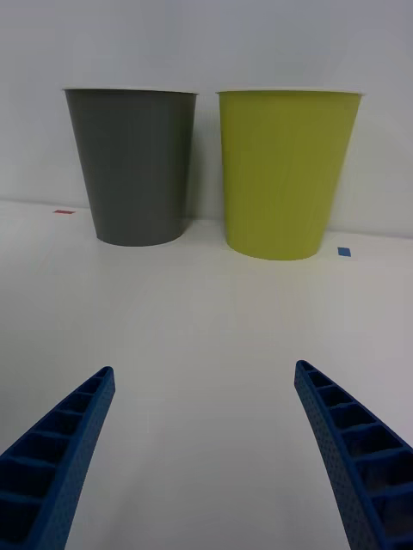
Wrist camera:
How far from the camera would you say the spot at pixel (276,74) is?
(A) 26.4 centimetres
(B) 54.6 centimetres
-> (B)
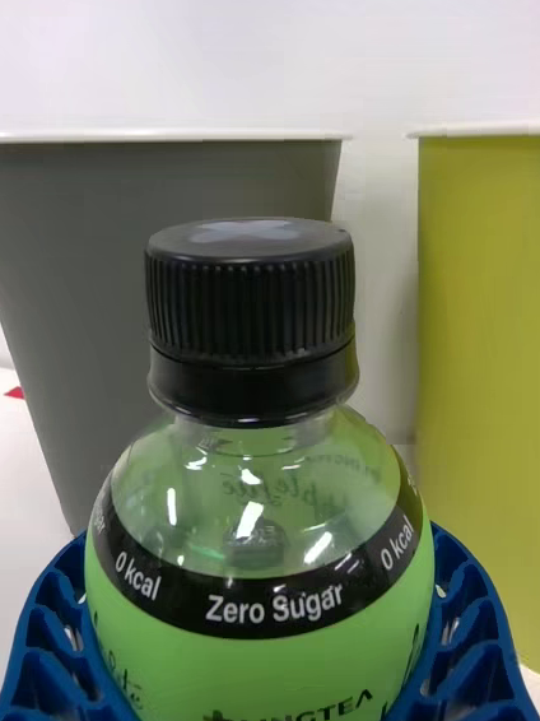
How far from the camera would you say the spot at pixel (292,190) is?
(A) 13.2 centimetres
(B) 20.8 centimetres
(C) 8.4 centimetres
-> (B)
